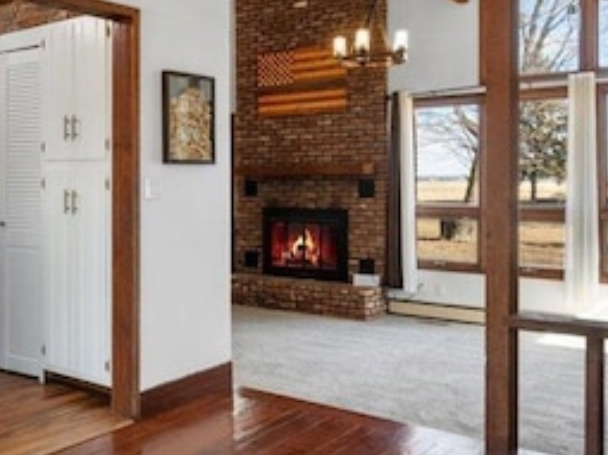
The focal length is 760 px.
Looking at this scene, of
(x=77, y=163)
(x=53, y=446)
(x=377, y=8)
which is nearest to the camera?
(x=53, y=446)

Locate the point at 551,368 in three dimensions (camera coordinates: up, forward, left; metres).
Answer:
(-1.06, 6.12, -1.84)

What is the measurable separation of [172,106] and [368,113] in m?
4.41

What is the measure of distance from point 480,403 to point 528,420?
328 millimetres

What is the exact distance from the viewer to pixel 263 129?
29.0 feet

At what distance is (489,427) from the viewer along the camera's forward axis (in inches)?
148

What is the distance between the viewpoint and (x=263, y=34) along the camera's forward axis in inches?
349

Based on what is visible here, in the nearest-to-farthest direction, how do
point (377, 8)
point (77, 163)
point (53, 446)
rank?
point (53, 446) < point (77, 163) < point (377, 8)

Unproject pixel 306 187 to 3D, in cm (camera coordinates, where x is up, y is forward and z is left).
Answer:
(46, 864, 1)

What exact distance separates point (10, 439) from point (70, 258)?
1136 millimetres

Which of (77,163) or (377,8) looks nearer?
(77,163)

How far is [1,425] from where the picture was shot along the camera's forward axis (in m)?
3.79

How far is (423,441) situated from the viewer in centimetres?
386

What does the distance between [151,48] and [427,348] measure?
148 inches

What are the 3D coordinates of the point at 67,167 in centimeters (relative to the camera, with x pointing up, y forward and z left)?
(35, 432, 139)

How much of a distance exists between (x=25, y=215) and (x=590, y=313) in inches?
212

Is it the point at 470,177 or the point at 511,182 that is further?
the point at 470,177

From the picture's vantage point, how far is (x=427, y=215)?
8497mm

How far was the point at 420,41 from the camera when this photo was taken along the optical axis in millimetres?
8203

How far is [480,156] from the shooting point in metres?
8.08

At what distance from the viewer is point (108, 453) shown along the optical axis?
11.5 feet

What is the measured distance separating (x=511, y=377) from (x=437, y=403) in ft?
4.41

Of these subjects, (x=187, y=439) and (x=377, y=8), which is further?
(x=377, y=8)
